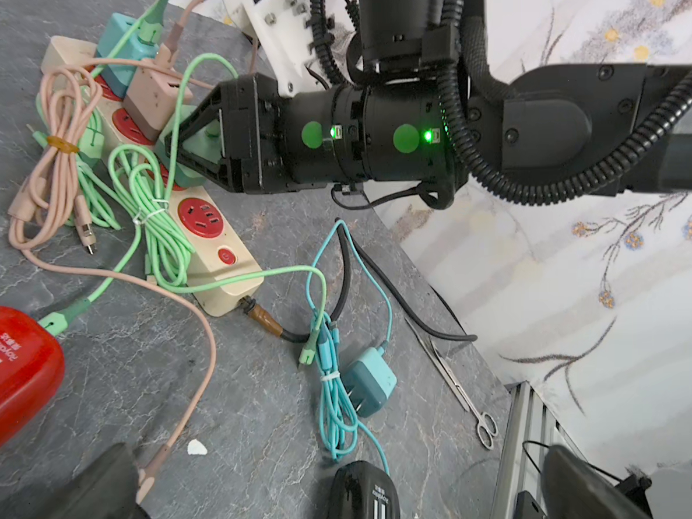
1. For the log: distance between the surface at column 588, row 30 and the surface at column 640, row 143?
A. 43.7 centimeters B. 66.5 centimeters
A.
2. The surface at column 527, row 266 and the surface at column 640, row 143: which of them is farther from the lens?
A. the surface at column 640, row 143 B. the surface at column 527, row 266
B.
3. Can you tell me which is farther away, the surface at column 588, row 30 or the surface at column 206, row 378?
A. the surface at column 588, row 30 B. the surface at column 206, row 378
A.
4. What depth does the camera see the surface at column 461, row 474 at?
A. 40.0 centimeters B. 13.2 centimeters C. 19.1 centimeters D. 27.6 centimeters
A.
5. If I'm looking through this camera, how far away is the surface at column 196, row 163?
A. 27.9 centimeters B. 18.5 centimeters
A.
